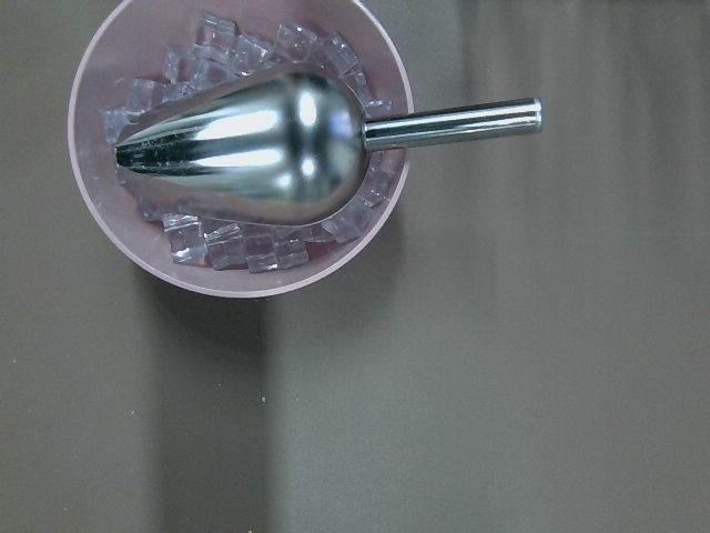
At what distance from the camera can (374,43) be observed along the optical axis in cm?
31.4

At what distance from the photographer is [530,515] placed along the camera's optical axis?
38.9 centimetres

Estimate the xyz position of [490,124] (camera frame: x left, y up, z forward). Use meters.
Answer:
(-0.071, 0.074, 0.272)

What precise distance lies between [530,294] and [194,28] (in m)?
0.30

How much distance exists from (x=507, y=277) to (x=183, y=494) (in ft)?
0.97

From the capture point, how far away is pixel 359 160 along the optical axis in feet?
0.96

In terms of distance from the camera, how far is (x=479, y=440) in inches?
15.35

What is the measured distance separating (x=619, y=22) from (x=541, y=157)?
12.4 centimetres

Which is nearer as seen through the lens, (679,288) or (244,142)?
(244,142)

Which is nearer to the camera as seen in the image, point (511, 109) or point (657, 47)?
point (511, 109)

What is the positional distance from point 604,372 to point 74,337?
0.40m

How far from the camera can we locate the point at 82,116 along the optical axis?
299mm

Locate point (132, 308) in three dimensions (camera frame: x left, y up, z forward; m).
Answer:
(0.169, -0.033, 0.387)

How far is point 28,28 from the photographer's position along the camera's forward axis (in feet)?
1.28

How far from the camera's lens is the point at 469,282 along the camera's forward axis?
15.48 inches

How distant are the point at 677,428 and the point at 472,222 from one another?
0.22m

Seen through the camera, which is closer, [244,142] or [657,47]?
[244,142]

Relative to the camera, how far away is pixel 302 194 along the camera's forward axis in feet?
0.96

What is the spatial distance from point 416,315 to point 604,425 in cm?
16.7

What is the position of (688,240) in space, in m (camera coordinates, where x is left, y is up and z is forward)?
(-0.258, 0.019, 0.398)

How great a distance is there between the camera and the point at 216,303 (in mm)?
389
